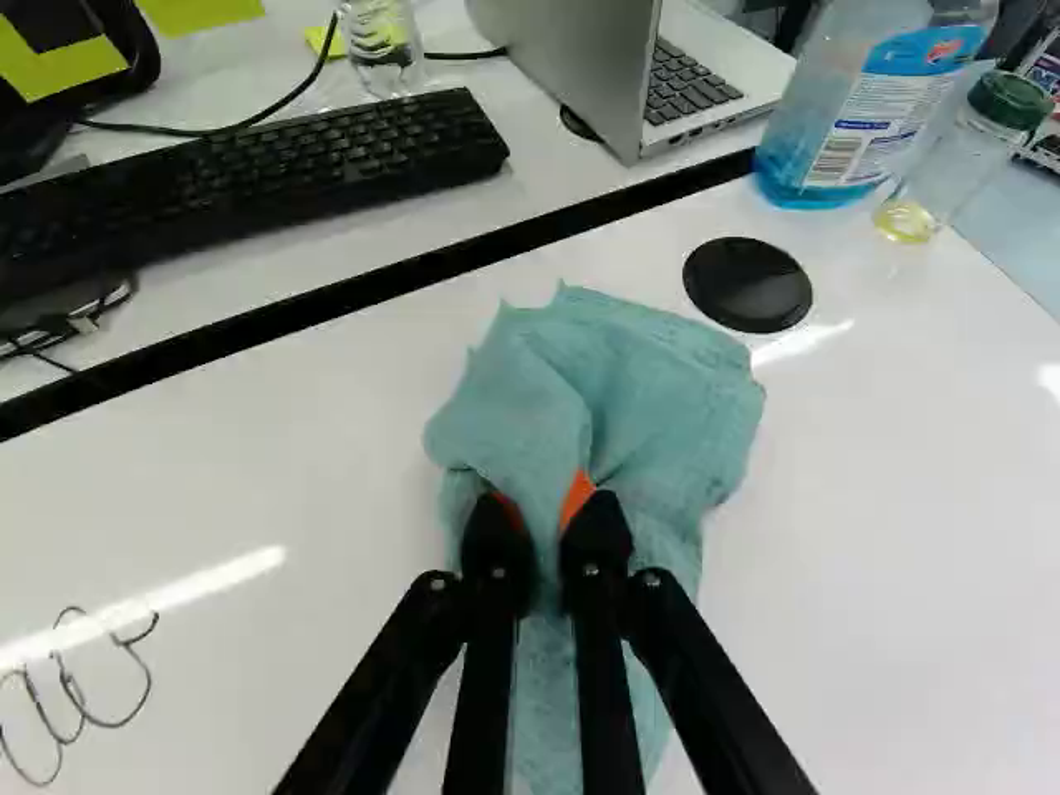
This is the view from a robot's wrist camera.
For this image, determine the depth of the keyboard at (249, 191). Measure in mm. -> 281 millimetres
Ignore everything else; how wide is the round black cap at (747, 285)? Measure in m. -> 0.091 metres
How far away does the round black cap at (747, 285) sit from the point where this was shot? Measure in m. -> 0.284 metres
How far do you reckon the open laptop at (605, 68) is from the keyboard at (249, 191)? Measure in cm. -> 27.7 centimetres
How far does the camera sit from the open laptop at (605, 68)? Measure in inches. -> 11.6 inches
